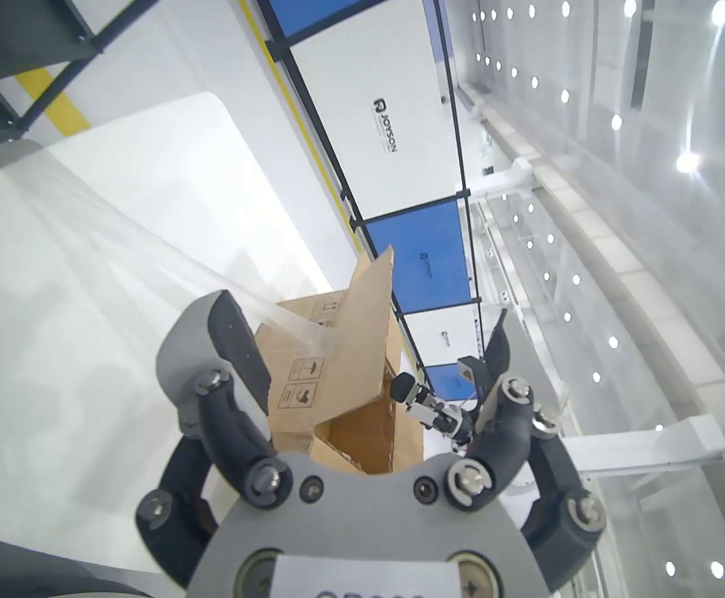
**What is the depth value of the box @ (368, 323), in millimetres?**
327 mm

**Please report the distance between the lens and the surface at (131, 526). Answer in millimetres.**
243 mm

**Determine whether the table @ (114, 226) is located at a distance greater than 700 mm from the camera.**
no

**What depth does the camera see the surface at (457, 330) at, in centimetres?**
392.8 cm

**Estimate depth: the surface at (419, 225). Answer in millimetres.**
2808 mm

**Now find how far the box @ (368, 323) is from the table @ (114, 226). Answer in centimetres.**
30.4 cm

